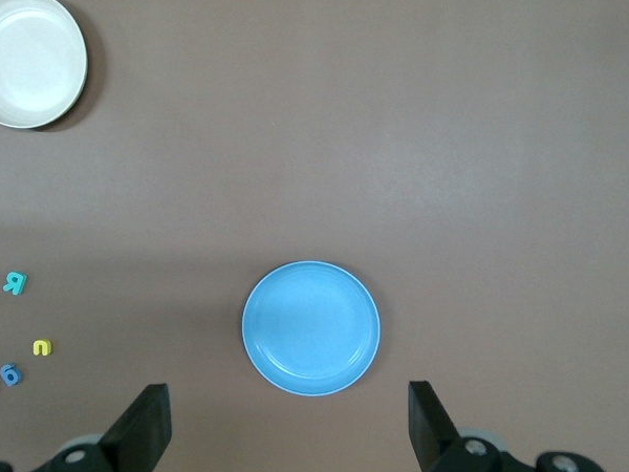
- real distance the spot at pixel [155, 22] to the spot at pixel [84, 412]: 61.2cm
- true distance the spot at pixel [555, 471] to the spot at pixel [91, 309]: 67.4cm
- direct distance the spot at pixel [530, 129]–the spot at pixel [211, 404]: 61.8cm
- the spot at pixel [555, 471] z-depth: 9.2cm
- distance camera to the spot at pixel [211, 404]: 62.2cm
